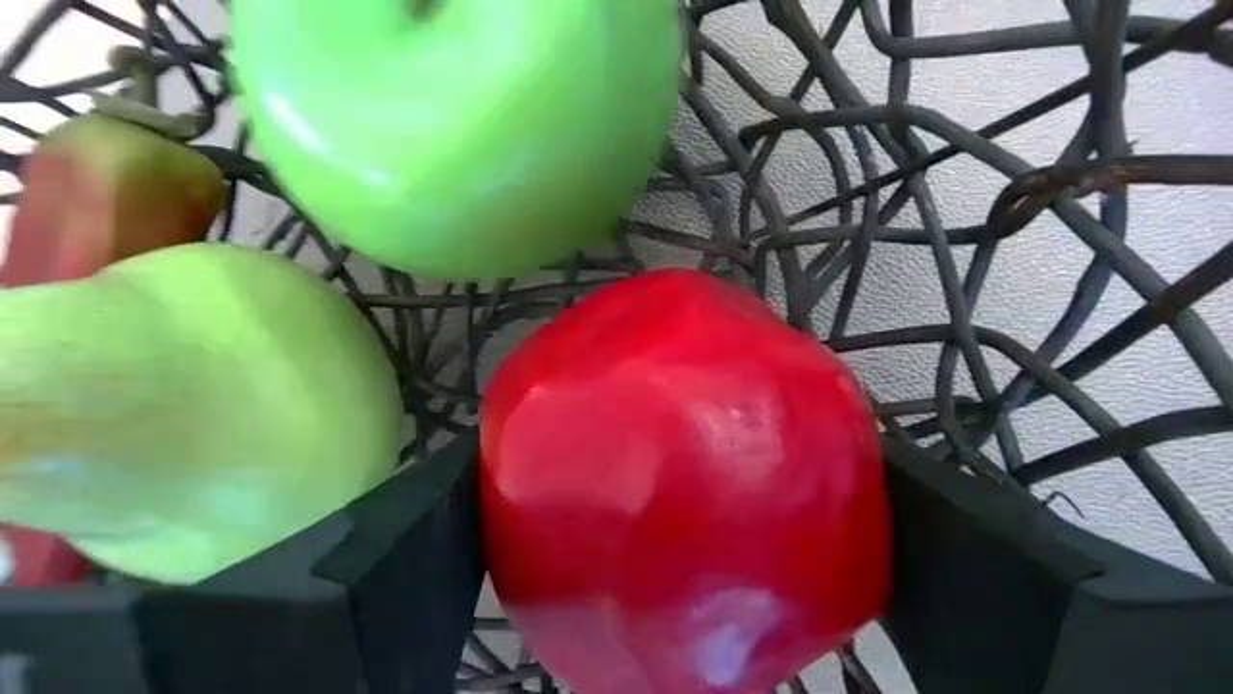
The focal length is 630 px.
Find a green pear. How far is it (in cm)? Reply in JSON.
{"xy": [203, 405], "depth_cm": 10.6}
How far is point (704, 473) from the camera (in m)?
0.074
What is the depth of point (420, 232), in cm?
10.4
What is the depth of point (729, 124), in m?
0.168
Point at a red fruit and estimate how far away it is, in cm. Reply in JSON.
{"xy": [686, 511], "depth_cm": 7.4}
